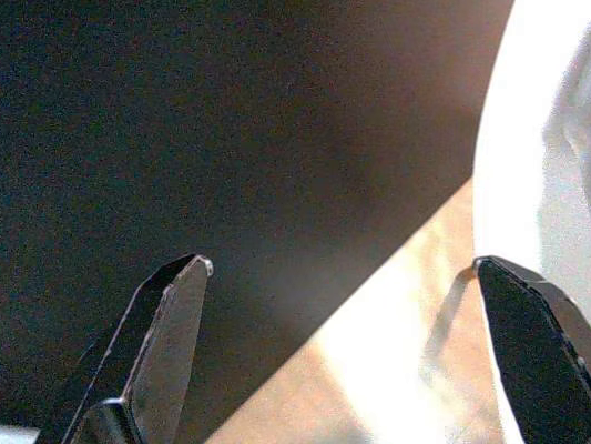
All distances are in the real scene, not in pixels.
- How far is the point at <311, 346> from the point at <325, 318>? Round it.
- About 0.12 m
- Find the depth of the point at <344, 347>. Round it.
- About 0.78 m
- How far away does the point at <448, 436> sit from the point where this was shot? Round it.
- About 0.70 m
